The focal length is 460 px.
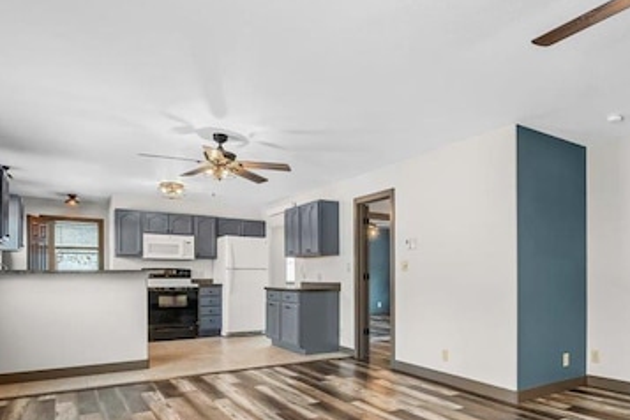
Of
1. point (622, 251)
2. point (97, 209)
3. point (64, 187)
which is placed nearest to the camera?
point (622, 251)

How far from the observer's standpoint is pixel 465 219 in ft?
13.6

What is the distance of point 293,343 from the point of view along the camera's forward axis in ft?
20.5

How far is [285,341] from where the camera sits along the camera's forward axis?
6.54 m

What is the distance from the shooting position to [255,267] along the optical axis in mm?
8448

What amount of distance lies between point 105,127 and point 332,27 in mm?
2774

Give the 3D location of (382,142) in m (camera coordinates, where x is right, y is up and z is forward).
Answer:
(0.68, 0.63, 4.50)

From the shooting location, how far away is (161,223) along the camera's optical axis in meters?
8.49

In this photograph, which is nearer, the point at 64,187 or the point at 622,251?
the point at 622,251

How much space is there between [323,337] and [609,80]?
4.62m

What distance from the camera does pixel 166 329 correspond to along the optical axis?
7.87 m

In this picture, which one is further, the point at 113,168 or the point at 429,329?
the point at 113,168

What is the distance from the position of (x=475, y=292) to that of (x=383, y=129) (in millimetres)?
1658

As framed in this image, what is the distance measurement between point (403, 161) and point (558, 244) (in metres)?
1.96

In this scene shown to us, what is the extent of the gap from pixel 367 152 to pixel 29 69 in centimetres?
273

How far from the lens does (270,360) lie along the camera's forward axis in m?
5.64

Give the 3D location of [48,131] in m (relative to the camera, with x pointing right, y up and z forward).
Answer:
(-2.26, 0.63, 4.80)

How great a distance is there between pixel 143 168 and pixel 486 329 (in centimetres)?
448

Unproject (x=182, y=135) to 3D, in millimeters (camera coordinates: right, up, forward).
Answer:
(-1121, 634, 4641)

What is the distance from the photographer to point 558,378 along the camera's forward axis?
11.9 feet

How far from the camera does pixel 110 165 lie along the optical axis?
607cm

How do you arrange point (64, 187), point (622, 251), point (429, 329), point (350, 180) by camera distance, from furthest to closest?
point (64, 187), point (350, 180), point (429, 329), point (622, 251)

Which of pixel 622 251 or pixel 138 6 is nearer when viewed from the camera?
pixel 138 6
